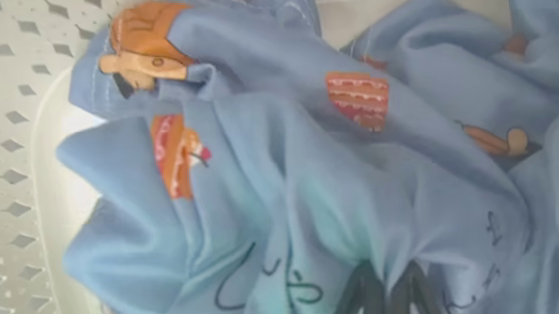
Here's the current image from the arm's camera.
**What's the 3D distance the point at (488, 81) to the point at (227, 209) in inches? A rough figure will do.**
4 inches.

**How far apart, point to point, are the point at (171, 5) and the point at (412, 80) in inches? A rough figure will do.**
3 inches.

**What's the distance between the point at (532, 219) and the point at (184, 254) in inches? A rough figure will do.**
3 inches.

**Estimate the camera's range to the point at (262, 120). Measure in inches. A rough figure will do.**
4 inches.

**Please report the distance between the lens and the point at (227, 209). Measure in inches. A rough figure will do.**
4 inches.

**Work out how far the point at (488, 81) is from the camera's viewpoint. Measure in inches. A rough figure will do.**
6 inches.

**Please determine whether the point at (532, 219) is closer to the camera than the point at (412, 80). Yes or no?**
Yes.

